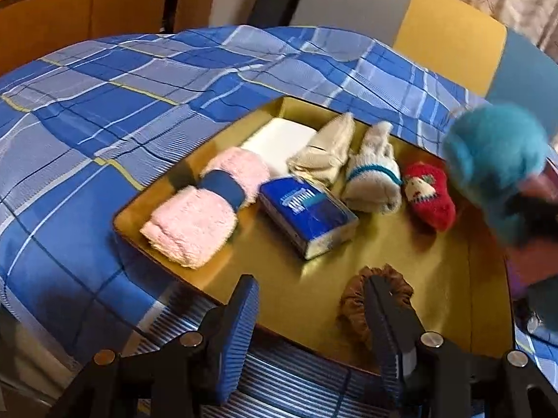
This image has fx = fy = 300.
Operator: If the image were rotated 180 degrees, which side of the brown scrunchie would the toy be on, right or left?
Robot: left
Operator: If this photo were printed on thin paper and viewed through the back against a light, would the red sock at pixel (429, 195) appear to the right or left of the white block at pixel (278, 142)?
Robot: left
